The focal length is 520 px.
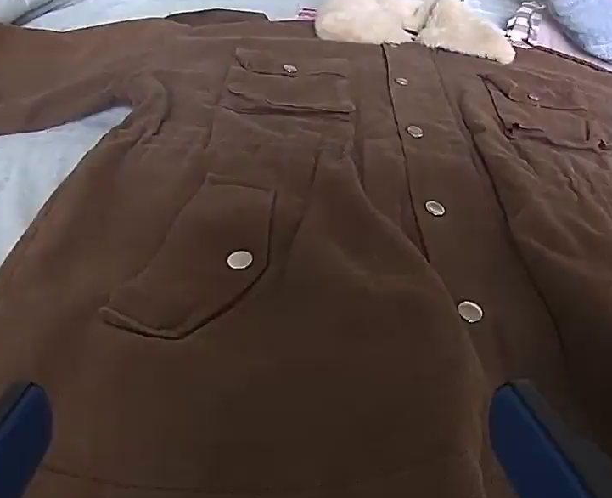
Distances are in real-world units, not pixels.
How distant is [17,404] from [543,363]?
0.217 meters

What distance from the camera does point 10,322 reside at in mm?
214

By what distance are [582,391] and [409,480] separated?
108 millimetres

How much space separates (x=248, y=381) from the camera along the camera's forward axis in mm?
201

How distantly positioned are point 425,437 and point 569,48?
2.147 ft

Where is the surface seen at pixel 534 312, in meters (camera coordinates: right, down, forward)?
(0.116, 0.032, 0.244)

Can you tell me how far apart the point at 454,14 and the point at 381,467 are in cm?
57.2

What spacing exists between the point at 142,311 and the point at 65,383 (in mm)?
49

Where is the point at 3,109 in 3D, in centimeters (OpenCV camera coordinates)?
(-27.5, -12.8, 40.6)

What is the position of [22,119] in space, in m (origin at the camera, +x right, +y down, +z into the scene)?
(-0.253, -0.116, 0.406)

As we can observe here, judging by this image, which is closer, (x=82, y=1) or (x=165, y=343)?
(x=165, y=343)

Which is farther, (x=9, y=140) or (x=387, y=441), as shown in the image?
(x=9, y=140)

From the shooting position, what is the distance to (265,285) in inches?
9.56

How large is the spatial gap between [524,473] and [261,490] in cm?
10.2

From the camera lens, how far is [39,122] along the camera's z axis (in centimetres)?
41.2

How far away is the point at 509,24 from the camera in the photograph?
739 mm

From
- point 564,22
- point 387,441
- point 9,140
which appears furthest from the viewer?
point 564,22

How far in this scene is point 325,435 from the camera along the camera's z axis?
18.2cm

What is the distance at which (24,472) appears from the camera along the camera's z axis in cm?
8.6

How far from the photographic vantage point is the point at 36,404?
0.314ft

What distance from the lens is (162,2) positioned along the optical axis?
28.82 inches

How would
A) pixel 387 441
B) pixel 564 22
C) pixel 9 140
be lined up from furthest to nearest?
pixel 564 22, pixel 9 140, pixel 387 441
